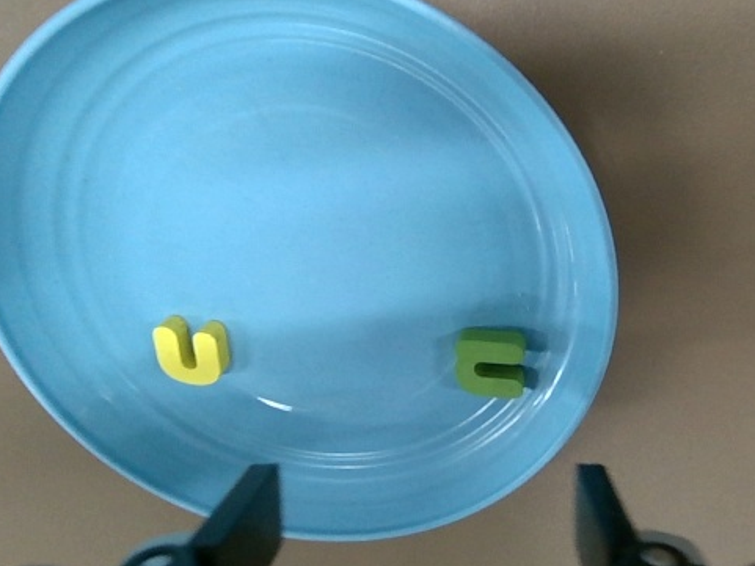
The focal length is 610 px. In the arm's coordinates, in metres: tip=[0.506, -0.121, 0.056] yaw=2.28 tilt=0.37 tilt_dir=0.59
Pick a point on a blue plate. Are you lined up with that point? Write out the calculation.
Blue plate: at (306, 187)
Spot straight below the gripper: (442, 366)
Gap right in the picture ≈ -0.040 m
Gap up in the picture ≈ 0.065 m
Picture right, in the arm's axes = (cos(yaw), sin(yaw)) = (cos(2.28), sin(2.28)) = (-0.651, 0.759)
Picture up, in the arm's axes = (-sin(yaw), cos(yaw)) = (-0.759, -0.651)
Move = gap right × picture right + gap up × picture up = -0.040 × (-0.651, 0.759) + 0.065 × (-0.759, -0.651) = (-0.023, -0.073) m
Goal = tip + move = (0.506, -0.121) + (-0.023, -0.073) = (0.483, -0.194) m
Length of the move = √((-0.023)² + (-0.073)²) = 0.077 m
Lined up (within 0.02 m)? 0.077 ≥ 0.02, so no
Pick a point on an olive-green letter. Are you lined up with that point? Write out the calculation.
Olive-green letter: at (493, 361)
Spot straight below the gripper: (442, 366)
Gap right in the picture ≈ 0.017 m
Gap up in the picture ≈ 0.006 m
Picture right, in the arm's axes = (cos(yaw), sin(yaw)) = (cos(2.28), sin(2.28)) = (-0.651, 0.759)
Picture up, in the arm's axes = (-sin(yaw), cos(yaw)) = (-0.759, -0.651)
Move = gap right × picture right + gap up × picture up = 0.017 × (-0.651, 0.759) + 0.006 × (-0.759, -0.651) = (-0.016, 0.009) m
Goal = tip + move = (0.506, -0.121) + (-0.016, 0.009) = (0.490, -0.112) m
Length of the move = √((-0.016)² + 0.009²) = 0.018 m
Lined up (within 0.02 m)? 0.018 < 0.02, so yes
